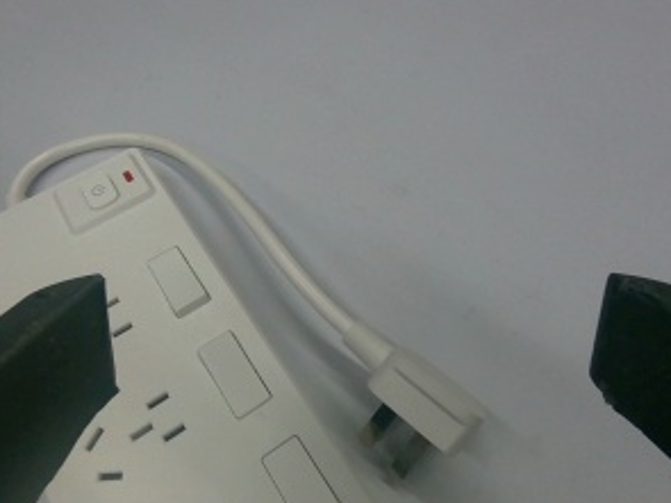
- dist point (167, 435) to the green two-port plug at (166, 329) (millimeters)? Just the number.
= not in view
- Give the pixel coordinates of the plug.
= (421, 403)
